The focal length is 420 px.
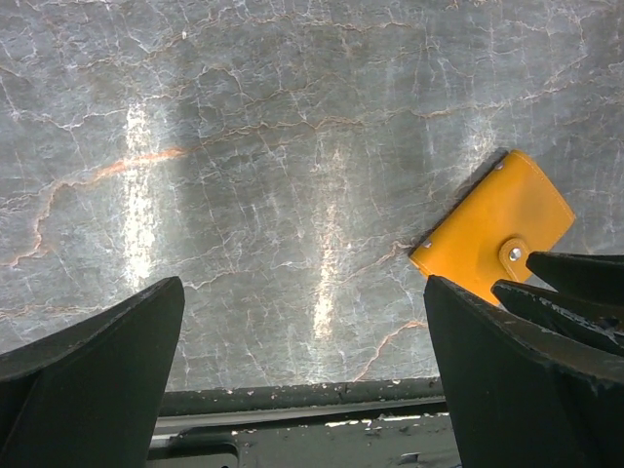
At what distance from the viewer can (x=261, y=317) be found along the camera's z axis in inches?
11.43

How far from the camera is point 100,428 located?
8.9cm

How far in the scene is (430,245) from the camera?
0.961 ft

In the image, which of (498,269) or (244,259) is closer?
(244,259)

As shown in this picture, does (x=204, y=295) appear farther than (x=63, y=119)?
Yes

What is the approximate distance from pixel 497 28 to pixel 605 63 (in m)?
0.091

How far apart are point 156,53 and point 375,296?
0.210m

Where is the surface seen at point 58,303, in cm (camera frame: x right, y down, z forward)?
(-15.6, 4.3, 25.8)

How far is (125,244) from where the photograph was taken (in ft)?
0.841

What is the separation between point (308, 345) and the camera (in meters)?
0.305

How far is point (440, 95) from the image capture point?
0.899 ft

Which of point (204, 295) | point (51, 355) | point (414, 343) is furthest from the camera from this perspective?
point (414, 343)

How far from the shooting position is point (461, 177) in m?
0.294

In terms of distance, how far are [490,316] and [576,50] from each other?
27.0cm

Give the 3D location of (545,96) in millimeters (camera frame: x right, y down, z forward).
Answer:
(161, -95, 291)

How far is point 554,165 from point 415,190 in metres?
0.110

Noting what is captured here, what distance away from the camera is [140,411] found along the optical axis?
0.110m
